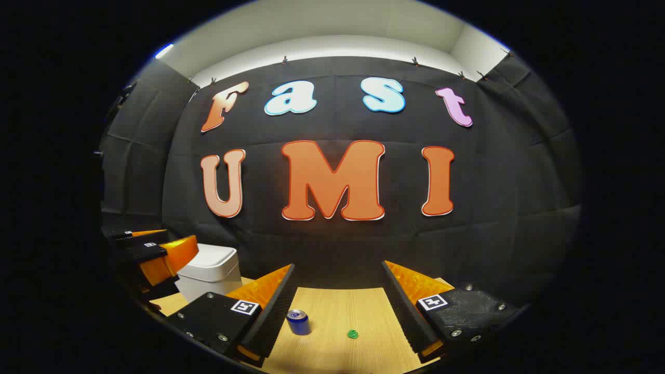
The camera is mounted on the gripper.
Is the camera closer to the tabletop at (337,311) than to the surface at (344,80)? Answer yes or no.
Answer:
yes
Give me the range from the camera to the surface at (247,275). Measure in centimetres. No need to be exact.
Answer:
61 centimetres from the camera.
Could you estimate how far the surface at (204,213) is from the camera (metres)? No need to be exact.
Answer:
Its depth is about 0.63 metres.
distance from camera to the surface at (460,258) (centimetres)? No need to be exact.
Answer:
57 centimetres or so.
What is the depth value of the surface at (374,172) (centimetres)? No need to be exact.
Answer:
59 centimetres from the camera.
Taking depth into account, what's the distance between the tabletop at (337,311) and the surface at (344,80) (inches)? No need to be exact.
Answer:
My estimate is 45 inches.
